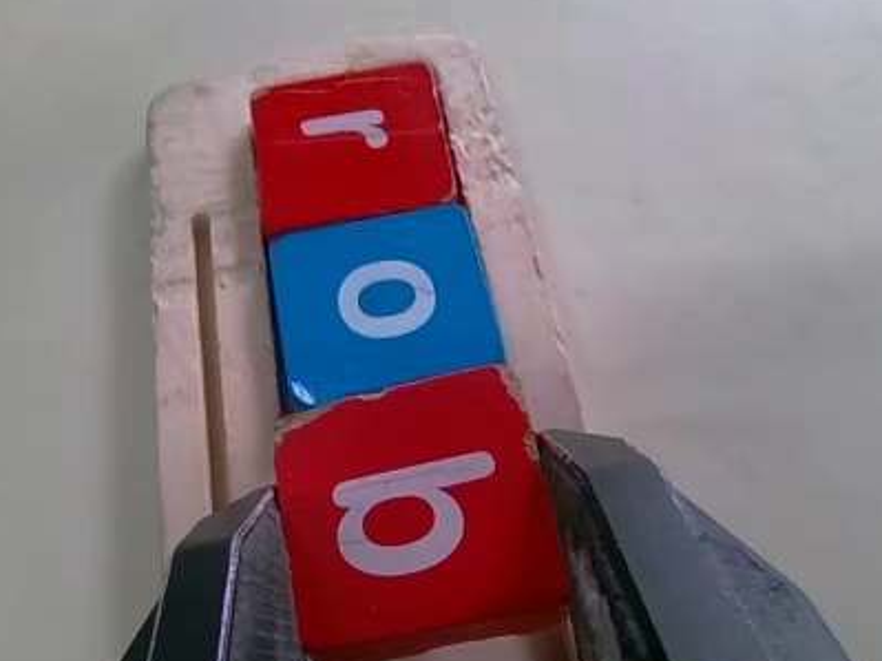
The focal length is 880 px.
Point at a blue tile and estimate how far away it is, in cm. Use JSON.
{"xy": [381, 301], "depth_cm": 12.6}
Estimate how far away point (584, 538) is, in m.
0.081
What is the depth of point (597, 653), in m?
0.080
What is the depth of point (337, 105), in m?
0.143
